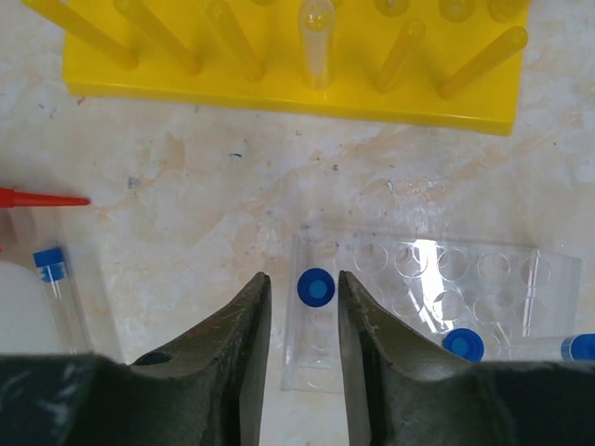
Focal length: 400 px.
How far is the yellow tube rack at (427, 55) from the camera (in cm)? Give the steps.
Real size ≈ 22.9 cm
Opposite edges: (63, 67), (520, 67)
Size in pixels = 520 - 63 = 457 px
Depth = focal length · real size / size in pixels = 400 · 22.9 / 457 = 20.0 cm
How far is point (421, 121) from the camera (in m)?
0.208
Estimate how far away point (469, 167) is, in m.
0.214
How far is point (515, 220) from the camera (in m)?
0.215
